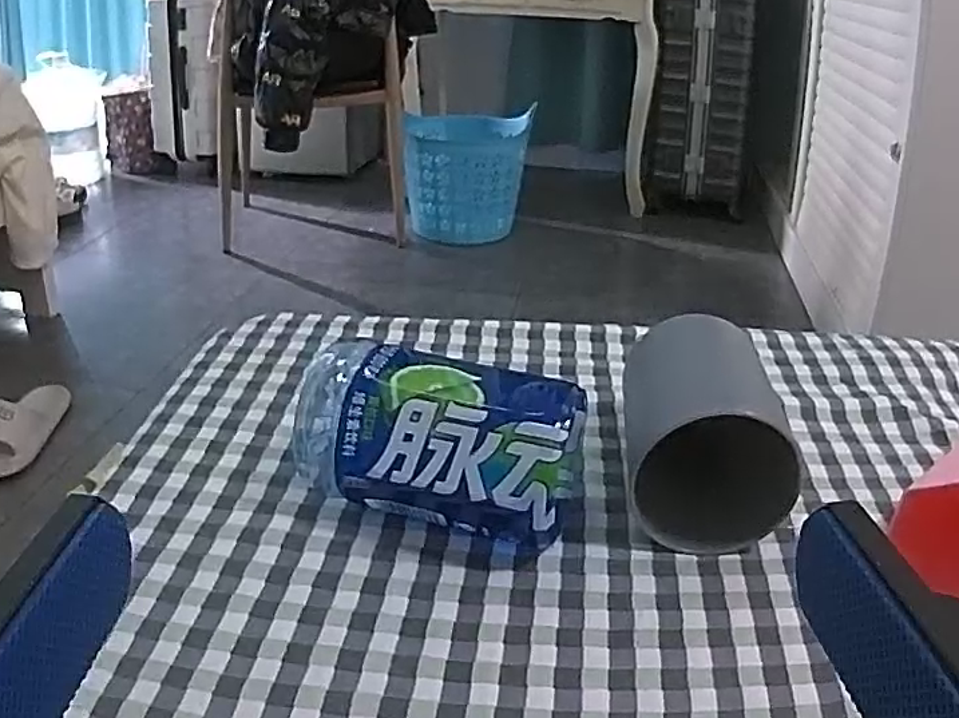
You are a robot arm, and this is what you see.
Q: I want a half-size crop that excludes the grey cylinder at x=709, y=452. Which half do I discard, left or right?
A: right
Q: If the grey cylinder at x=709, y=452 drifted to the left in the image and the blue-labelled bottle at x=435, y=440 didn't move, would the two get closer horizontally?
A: yes
